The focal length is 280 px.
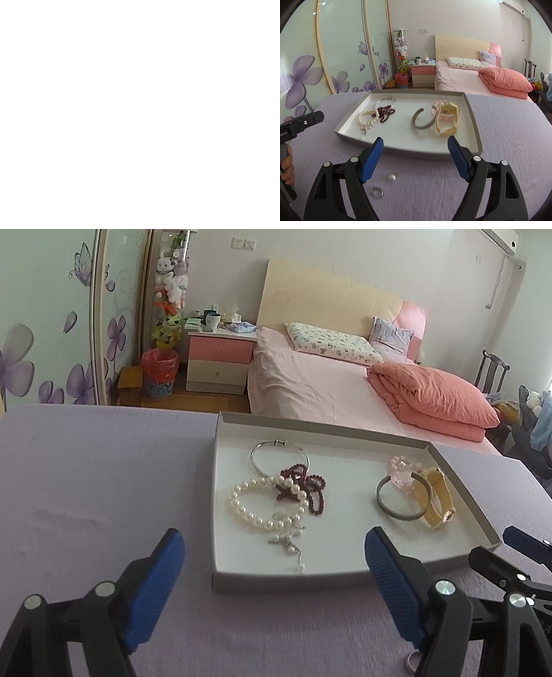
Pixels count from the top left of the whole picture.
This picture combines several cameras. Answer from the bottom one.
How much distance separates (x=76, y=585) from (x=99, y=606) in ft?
0.508

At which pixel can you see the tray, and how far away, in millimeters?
(227, 581), 176 millimeters

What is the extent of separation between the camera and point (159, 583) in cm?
8.2

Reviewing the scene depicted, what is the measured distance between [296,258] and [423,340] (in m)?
1.459

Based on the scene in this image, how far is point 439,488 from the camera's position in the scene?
33.2 centimetres

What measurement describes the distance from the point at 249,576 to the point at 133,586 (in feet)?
0.368

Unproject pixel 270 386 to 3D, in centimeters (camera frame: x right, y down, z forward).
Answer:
(-2.9, -33.2, 136.8)

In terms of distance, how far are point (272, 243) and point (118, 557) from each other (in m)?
2.213

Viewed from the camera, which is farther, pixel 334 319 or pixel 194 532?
pixel 334 319

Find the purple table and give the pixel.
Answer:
(62, 501)

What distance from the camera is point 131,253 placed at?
1226 mm

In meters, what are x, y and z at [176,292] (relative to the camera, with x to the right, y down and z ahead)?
(-0.682, -1.109, 1.611)

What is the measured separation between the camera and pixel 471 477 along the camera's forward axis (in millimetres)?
424

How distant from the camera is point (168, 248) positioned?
4.641 feet

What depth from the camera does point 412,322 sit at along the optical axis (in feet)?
6.948

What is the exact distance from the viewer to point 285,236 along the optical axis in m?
1.635

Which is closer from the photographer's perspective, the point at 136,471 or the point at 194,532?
the point at 194,532

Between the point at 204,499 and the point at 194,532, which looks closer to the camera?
the point at 194,532

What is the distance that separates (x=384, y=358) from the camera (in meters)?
1.966
